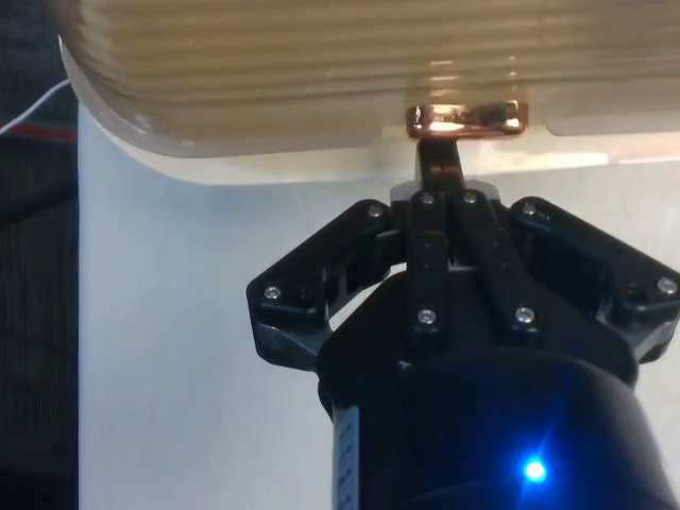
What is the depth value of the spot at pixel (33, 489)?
~152.6 cm
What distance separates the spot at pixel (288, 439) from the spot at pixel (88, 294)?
~19.9 cm
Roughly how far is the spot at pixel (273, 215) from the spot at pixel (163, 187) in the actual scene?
~8.6 cm
